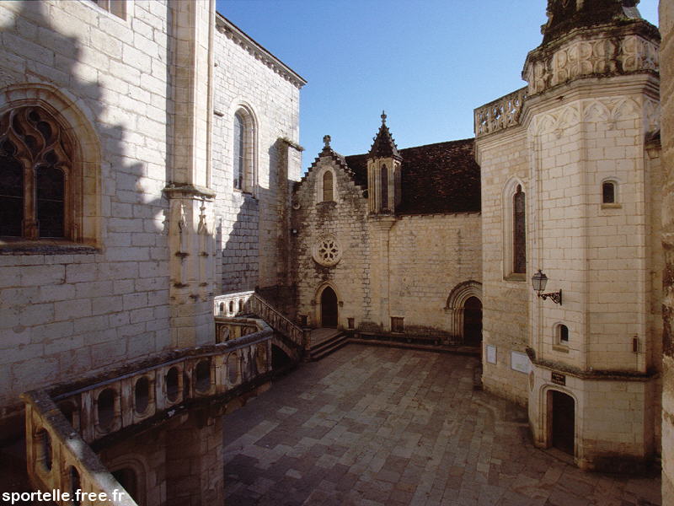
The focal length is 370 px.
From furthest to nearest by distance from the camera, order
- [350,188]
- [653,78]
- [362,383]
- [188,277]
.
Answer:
1. [350,188]
2. [362,383]
3. [653,78]
4. [188,277]

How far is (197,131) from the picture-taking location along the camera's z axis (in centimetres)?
622

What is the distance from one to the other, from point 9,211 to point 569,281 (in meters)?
9.96

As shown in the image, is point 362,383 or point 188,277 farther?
point 362,383

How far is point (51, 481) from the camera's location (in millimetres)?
3551

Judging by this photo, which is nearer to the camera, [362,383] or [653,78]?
[653,78]

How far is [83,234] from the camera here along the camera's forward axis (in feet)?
16.3

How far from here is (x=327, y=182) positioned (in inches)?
748

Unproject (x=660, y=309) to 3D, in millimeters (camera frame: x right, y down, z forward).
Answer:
(6840, 1186, 7750)

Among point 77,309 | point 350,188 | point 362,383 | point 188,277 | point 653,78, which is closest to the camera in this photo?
point 77,309

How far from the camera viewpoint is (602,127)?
7.88 meters

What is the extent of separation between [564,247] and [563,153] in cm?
213

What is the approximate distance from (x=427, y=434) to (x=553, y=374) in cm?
339

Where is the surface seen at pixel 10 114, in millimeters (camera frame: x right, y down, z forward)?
(-3773, -1602, 4230)

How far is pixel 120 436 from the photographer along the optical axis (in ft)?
14.7

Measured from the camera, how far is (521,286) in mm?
10883

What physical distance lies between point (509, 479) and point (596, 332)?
3.60 metres

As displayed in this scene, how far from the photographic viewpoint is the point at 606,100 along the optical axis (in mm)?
7844

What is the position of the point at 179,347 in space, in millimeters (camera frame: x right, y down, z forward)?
(-2617, 1579, 6098)

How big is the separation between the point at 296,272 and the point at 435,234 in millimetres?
7426

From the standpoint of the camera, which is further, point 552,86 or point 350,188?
point 350,188

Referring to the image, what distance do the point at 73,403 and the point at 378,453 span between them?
260 inches

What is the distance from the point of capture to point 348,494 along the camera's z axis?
23.4 feet
